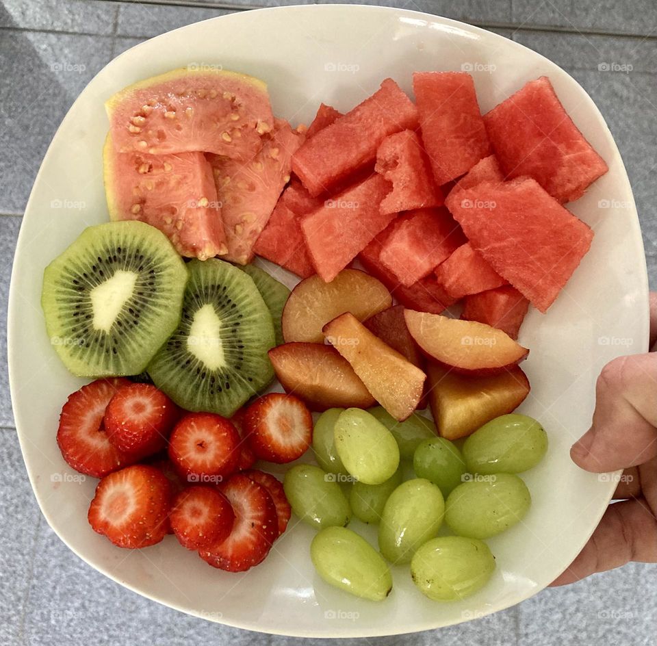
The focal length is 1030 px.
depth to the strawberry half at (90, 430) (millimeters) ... 340
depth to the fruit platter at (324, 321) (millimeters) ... 362
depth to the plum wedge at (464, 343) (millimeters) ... 344
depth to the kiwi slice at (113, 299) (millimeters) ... 352
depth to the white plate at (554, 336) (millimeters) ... 359
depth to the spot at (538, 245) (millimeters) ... 348
